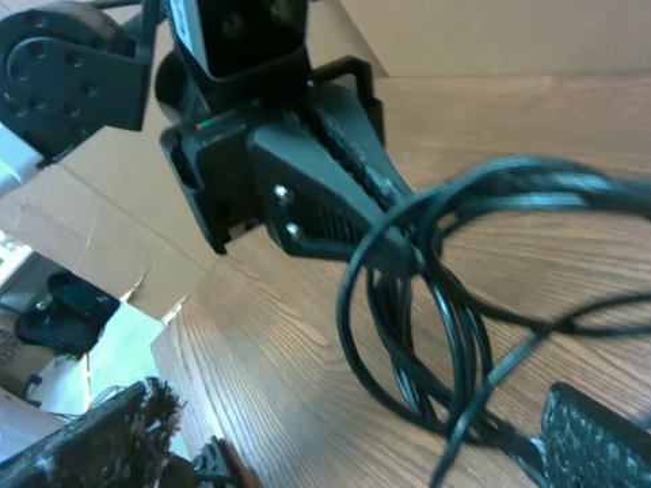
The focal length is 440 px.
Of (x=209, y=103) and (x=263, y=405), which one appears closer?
(x=209, y=103)

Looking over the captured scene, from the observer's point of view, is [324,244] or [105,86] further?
[105,86]

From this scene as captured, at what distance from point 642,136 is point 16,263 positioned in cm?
386.6

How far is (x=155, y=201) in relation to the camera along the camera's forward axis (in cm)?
92.0

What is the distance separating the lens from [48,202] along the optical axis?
83.0 centimetres

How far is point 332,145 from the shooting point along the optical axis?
0.175 m

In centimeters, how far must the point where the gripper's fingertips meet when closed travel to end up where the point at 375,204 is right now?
7.8

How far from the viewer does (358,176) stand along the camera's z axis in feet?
0.550

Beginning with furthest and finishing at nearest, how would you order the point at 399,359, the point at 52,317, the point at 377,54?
the point at 52,317
the point at 377,54
the point at 399,359

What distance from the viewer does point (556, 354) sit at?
0.413 meters

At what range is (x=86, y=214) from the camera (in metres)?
0.867

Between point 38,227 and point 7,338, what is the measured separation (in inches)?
127.19

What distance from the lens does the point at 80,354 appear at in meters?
3.448

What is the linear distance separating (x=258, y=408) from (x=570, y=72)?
685 mm

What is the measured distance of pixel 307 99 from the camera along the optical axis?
0.183 m

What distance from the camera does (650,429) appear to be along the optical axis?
1.083ft

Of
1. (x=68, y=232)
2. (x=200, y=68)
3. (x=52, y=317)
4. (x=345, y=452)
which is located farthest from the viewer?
(x=52, y=317)

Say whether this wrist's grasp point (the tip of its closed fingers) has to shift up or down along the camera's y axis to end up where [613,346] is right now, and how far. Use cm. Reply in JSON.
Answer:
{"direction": "down", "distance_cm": 6.0}

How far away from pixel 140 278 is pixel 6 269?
10.196 feet

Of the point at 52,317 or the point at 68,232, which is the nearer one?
the point at 68,232

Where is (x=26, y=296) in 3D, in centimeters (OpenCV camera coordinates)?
(-216.8, 38.0, 339.2)

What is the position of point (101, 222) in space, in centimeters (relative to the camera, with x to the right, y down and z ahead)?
(-42.8, -4.1, 88.2)

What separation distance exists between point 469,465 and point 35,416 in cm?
37.3

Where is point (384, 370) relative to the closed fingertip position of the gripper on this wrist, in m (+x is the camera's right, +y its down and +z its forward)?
(0.065, 0.122, 0.444)

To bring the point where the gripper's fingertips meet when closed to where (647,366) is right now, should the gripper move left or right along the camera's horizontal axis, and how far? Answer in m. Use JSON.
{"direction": "right", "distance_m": 0.271}

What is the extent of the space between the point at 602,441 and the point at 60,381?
401.5cm

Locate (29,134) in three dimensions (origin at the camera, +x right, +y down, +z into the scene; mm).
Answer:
(-146, -54, 229)
